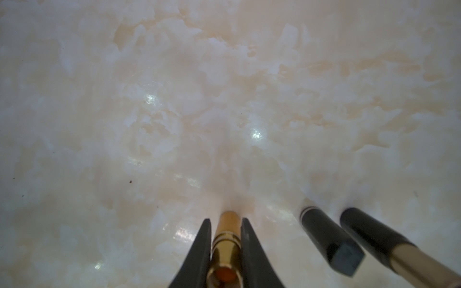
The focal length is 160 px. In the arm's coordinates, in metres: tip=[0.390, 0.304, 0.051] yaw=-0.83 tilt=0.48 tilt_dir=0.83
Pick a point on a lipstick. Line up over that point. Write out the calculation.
Lipstick: pixel (226, 244)
Spot straight below the gripper: (226, 230)
Error right in the image ≈ 0.001 m
Error up in the image ≈ -0.002 m
Image right, in the arm's axes = (cos(yaw), sin(yaw)) = (cos(-0.83), sin(-0.83)) = (0.675, -0.738)
Image up, in the arm's axes = (-sin(yaw), cos(yaw)) = (0.738, 0.675)
Move = error right × image right + error up × image up = 0.001 × (0.675, -0.738) + (-0.002) × (0.738, 0.675) = (-0.001, -0.002) m
New position = tip + move = (0.390, 0.304) + (-0.001, -0.002) = (0.389, 0.302) m
Distance to move = √((-0.001)² + (-0.002)²) = 0.002 m
Already lined up (within 0.02 m)? 0.002 < 0.02, so yes
